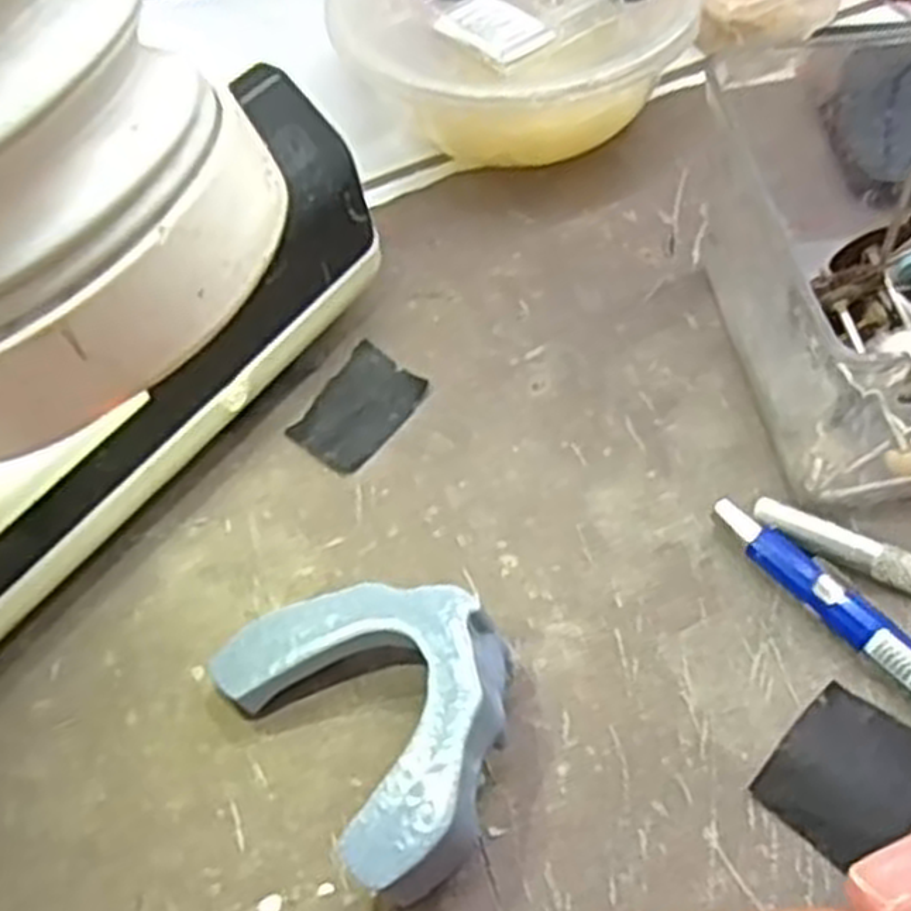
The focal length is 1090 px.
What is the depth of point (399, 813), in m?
0.198
